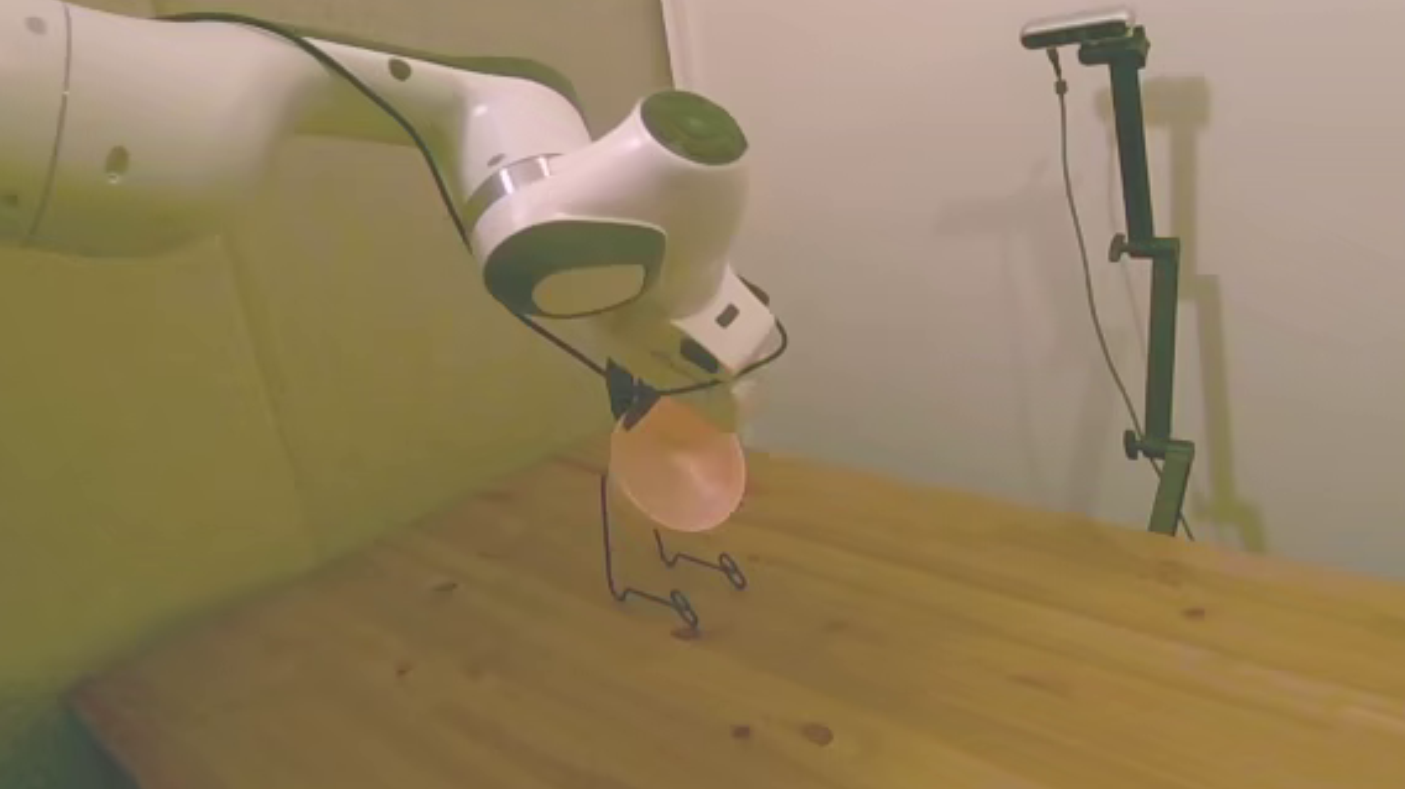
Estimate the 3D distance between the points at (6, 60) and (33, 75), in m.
0.010
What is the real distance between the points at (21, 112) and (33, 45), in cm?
2.8
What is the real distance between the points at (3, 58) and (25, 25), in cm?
1.9
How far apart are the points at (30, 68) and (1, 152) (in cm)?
3.5
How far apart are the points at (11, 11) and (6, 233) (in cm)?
9.1
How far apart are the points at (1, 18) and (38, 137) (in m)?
0.048
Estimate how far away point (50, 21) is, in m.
0.396
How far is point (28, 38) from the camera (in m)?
0.385
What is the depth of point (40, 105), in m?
0.383
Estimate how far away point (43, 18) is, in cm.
39.4
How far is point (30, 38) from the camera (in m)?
0.385
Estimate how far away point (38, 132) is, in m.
0.384
